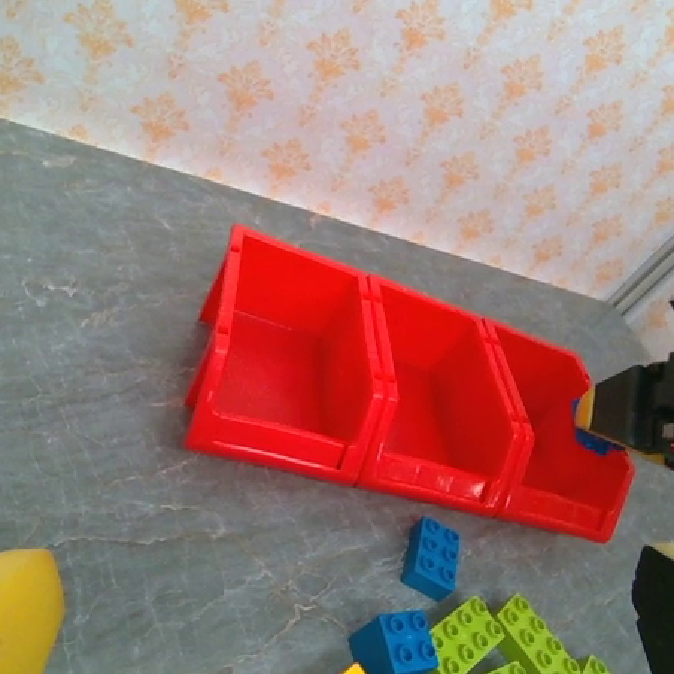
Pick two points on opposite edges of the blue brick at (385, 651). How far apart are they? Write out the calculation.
True size ≈ 4.5 cm
Opposite edges: (357, 661), (431, 637)
Size in pixels = √((431 - 357)² + (661 - 637)²) = 78 px
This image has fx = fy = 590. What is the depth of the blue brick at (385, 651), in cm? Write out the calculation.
Distance = focal length · true size / size in pixels = 590 · 4.5 / 78 = 34.0 cm
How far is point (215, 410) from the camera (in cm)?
36.7
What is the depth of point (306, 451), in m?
0.39
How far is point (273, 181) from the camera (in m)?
0.68
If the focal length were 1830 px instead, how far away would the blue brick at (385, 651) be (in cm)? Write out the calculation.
Distance = focal length · true size / size in pixels = 1830 · 4.5 / 78 = 105.6 cm
